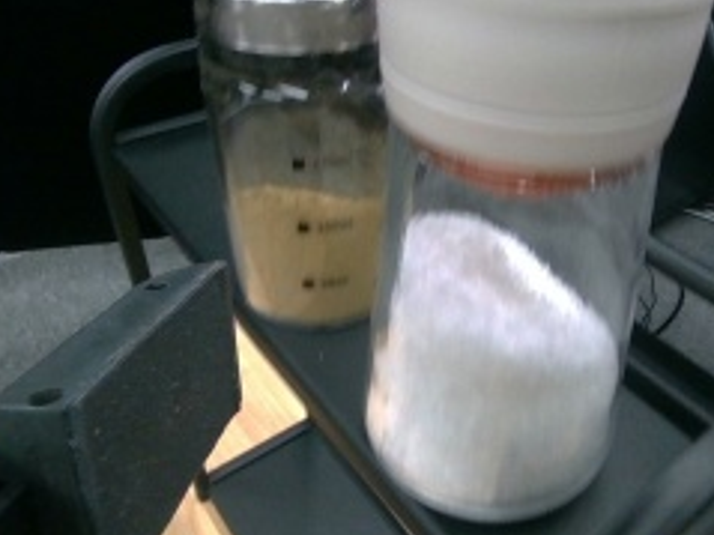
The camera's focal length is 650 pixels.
Prompt: What's the depth of pixel 560,264 in this frame? Reply in plain English.
Response: About 13.0 cm from the camera.

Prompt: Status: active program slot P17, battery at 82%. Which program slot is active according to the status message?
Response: Slot P17

Prompt: Is the spot located at 291,228 out past 9 cm from the camera? Write 1 for yes and 0 for no.
Response: 1

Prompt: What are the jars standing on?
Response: They are standing on a dark shelf or tray with a raised tubular rail, like that of a cart.

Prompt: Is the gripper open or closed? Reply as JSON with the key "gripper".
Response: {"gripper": "open"}

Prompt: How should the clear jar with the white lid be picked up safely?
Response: Grip it firmly around its clear body and keep it upright, since it may be breakable and the lid might not be secure.

